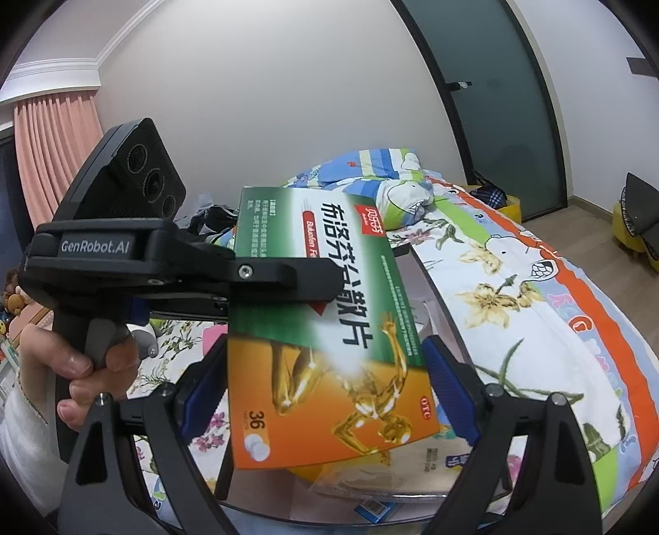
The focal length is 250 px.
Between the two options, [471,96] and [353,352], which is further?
[471,96]

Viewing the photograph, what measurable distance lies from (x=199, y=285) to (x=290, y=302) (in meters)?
0.039

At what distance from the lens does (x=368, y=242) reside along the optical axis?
13.5 centimetres

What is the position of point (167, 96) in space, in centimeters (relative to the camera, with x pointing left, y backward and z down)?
(106.8, -109.7, -111.6)

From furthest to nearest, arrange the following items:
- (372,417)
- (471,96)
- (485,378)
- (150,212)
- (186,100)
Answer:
(186,100), (471,96), (485,378), (150,212), (372,417)

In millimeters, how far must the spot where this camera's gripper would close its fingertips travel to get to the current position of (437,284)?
338

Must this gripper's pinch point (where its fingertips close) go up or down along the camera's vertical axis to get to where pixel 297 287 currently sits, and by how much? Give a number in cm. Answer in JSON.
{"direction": "up", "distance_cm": 2.8}

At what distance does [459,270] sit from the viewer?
1.368 feet

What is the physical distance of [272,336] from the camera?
9.7 centimetres

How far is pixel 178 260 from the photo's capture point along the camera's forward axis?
6.6cm

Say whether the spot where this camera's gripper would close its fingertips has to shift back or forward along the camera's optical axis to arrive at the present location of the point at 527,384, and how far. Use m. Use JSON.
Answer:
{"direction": "forward", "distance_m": 0.060}

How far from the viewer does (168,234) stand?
0.063 metres

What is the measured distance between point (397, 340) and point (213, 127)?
158.3 cm

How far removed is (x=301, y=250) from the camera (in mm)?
123

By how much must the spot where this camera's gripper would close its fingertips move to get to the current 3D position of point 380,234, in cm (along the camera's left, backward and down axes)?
(-2.7, -1.2, -5.5)

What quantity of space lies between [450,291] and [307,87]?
1.280m

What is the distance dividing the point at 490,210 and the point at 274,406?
0.741 meters

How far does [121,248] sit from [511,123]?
1766 millimetres

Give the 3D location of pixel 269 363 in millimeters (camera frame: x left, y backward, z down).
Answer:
(24, -91, 37)

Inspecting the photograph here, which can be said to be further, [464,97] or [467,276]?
[464,97]

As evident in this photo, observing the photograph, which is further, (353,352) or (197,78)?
(197,78)

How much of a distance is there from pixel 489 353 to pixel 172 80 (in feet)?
6.436

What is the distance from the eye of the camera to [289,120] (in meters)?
1.195

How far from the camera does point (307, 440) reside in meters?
0.077

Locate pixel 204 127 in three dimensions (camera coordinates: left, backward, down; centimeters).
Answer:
(76.1, -121.4, -84.3)

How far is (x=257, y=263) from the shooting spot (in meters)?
0.089

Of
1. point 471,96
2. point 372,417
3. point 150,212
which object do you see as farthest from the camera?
point 471,96
